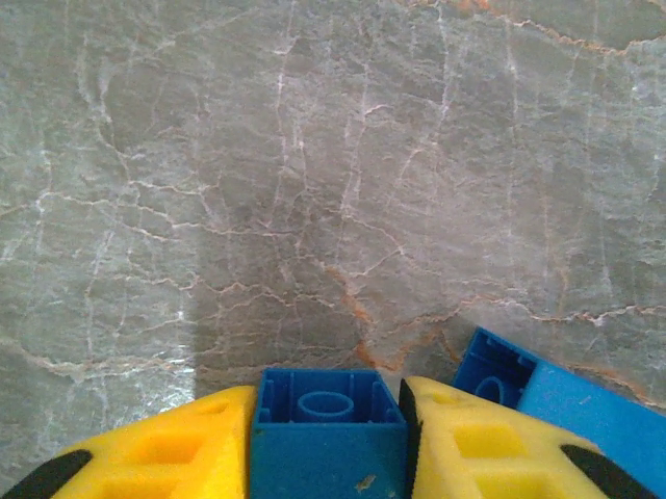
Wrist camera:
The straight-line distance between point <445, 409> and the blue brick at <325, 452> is 25 millimetres.
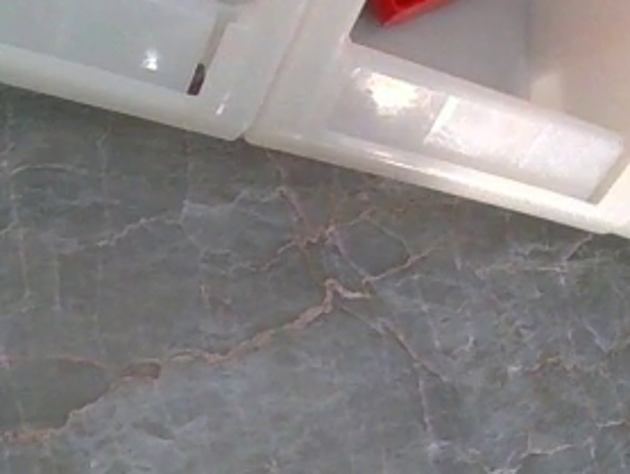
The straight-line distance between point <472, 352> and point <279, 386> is 66 millimetres.
